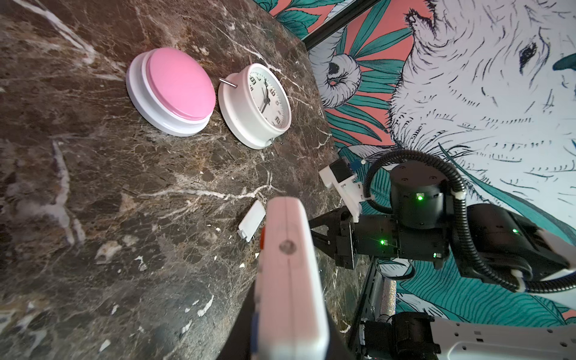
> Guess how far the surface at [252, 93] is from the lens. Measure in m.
Close to 0.283 m.
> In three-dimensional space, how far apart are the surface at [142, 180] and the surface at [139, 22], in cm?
Straight line: 16.6 cm.
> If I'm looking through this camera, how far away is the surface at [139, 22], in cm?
About 22.0 cm from the camera.
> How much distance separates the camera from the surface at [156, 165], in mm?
That's 198 mm.
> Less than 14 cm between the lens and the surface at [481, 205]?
nope
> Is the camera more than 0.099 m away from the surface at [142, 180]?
yep
